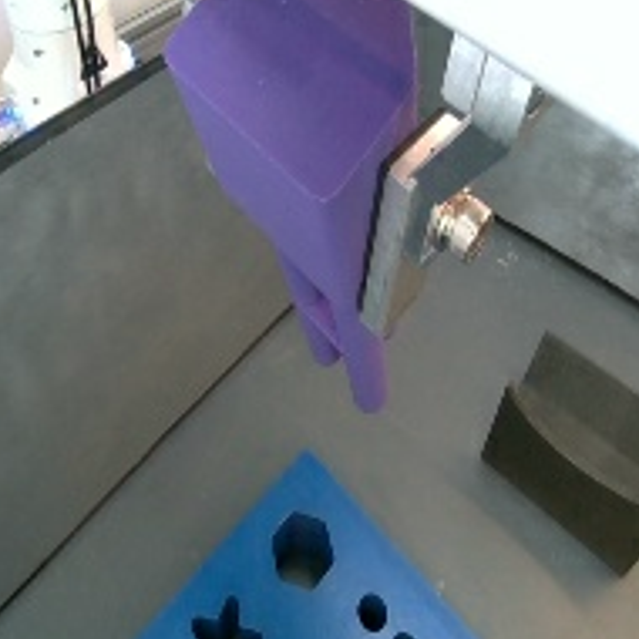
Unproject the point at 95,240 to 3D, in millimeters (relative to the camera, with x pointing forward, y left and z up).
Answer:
(423, 186, 49)

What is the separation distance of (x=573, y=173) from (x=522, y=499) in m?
0.292

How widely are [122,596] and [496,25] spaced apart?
0.400 meters

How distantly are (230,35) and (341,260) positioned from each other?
0.049 m

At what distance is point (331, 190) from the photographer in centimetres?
11.0

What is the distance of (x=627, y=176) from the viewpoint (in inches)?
22.44

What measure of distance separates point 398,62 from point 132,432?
0.379m

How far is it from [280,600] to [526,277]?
38.6 cm

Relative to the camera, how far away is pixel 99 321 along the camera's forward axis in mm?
421

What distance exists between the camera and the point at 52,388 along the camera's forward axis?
1.300 feet

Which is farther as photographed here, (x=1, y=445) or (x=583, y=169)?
(x=583, y=169)

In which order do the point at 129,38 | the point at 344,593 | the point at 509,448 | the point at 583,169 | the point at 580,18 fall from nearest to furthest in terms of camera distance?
1. the point at 580,18
2. the point at 344,593
3. the point at 509,448
4. the point at 583,169
5. the point at 129,38

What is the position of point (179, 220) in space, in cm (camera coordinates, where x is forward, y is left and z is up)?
(46.8, 12.7, 6.7)

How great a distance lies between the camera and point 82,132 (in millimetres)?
421

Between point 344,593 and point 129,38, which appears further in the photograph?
point 129,38

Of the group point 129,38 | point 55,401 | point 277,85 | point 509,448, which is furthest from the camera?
point 129,38

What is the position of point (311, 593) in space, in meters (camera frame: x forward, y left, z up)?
(0.344, 0.006, -0.135)

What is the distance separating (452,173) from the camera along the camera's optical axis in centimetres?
11.4

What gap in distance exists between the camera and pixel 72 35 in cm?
54.3

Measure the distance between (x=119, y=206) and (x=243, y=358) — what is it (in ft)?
0.514

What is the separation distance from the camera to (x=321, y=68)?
120 millimetres

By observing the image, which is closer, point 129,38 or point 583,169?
point 583,169

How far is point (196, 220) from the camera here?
0.479 m
